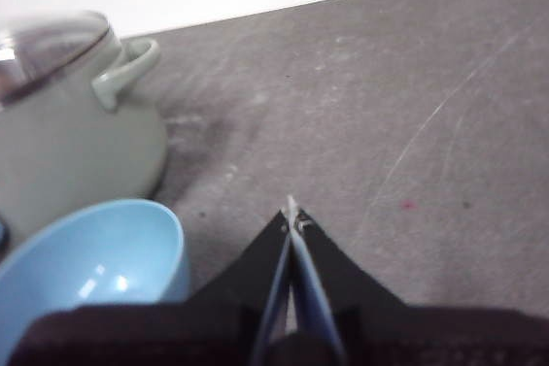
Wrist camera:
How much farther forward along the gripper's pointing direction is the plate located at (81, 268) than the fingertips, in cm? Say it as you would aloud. twelve centimetres
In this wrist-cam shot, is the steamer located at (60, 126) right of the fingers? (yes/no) no
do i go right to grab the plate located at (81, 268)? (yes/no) no
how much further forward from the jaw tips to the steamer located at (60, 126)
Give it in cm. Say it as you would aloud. fifteen centimetres
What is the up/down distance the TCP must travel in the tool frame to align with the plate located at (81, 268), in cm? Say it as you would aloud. down by eleven centimetres
